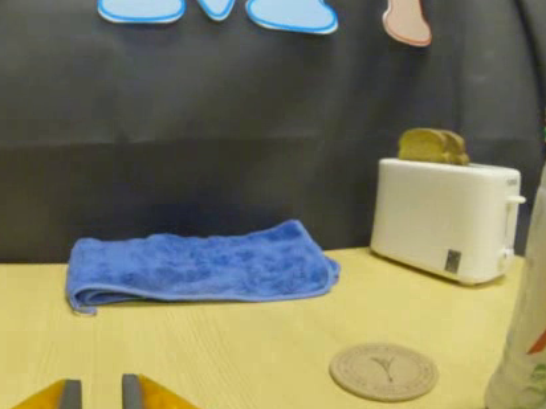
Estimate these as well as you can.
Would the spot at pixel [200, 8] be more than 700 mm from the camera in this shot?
No
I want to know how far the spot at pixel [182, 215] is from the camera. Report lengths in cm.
Around 59.8 cm.
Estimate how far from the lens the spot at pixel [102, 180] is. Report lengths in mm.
536 mm from the camera.
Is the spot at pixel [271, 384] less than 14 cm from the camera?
No
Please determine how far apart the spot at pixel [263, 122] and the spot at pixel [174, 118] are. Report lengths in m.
About 0.133 m apart.
